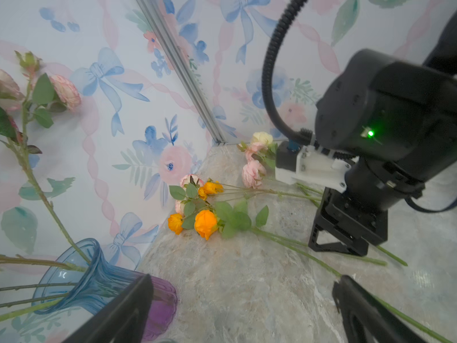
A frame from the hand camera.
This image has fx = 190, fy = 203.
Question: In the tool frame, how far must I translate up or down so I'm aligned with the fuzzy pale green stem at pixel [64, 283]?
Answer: 18.8 cm down

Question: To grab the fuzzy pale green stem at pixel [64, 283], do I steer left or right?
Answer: left

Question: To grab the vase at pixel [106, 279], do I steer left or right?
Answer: left

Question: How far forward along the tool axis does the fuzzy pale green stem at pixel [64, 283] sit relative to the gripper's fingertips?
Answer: 13.9 cm

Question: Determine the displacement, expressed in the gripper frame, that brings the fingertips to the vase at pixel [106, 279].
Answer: 21.8 cm left, then 18.9 cm down, then 14.7 cm forward

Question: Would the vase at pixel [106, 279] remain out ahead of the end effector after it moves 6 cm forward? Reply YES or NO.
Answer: YES

